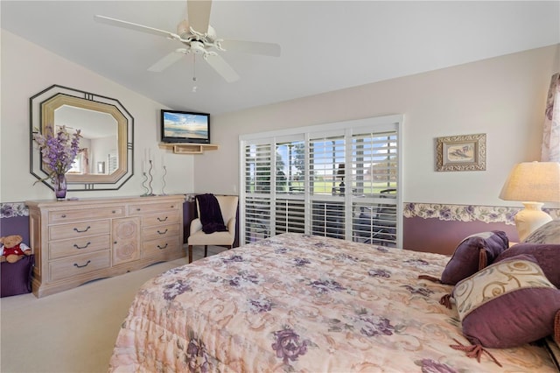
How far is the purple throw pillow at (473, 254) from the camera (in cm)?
135.6
